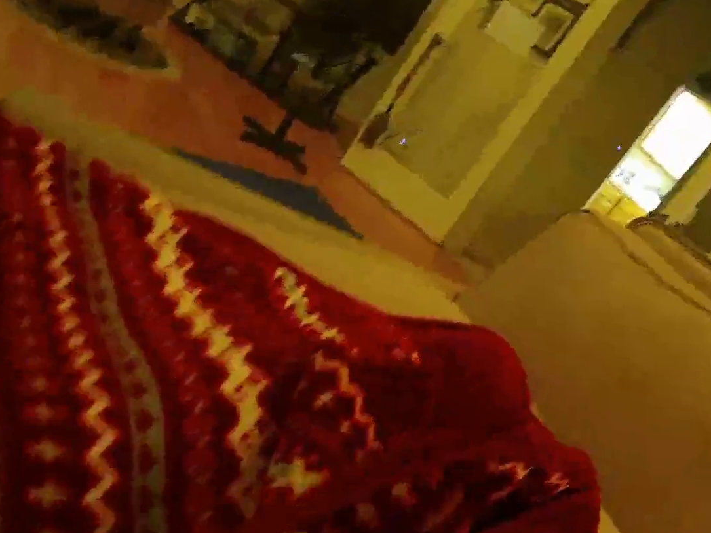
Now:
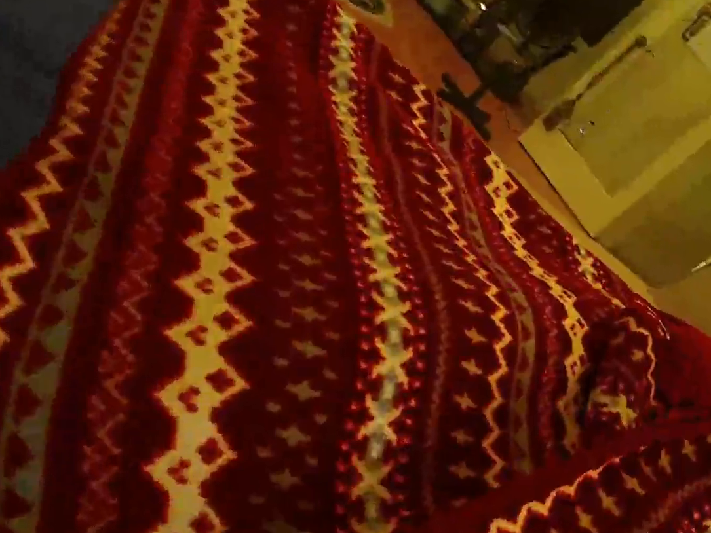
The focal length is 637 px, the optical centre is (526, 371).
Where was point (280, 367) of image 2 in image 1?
out of view
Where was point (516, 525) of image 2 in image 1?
out of view
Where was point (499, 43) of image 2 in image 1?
[298, 72]
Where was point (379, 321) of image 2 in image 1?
out of view
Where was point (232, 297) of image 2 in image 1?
out of view
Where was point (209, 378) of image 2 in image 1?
out of view
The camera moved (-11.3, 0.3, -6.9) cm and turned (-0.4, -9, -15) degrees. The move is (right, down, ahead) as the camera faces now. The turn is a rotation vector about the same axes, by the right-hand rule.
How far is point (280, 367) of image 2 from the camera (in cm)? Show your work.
In image 1: out of view, so can't triangulate
Depth ≈ 22.7 cm
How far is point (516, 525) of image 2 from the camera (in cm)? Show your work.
In image 1: out of view, so can't triangulate
Depth ≈ 24.6 cm
